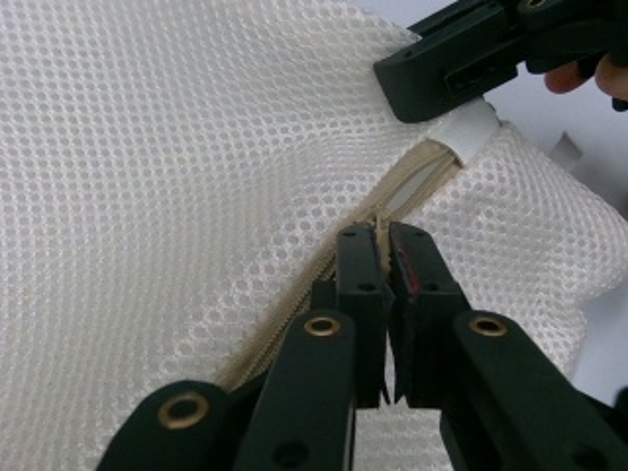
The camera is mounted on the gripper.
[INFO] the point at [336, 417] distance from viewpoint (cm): 5.2
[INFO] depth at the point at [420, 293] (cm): 7.3
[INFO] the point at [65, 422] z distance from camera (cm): 9.9
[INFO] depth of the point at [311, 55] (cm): 14.6
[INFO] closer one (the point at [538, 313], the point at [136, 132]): point at [538, 313]
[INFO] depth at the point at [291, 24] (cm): 14.4
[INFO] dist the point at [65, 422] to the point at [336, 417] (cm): 7.9
